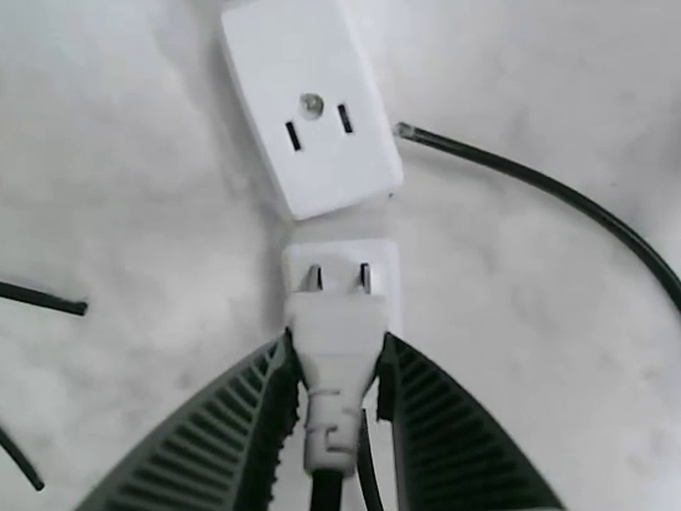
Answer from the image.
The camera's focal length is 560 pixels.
[request] What's the difference between how far the surface at <628, 272> is and how far the surface at <140, 494> is from the camera?
[reply] 8.0 cm
[request] the camera and the surface at <347, 192> more than 32 cm apart? (yes/no)
[reply] no
[request] I need to know if the surface at <630, 255> is closer than 31 cm to the camera. (yes/no)
[reply] yes
[request] At what distance from the camera does the surface at <503, 333> appear?
[reply] 17.4 cm
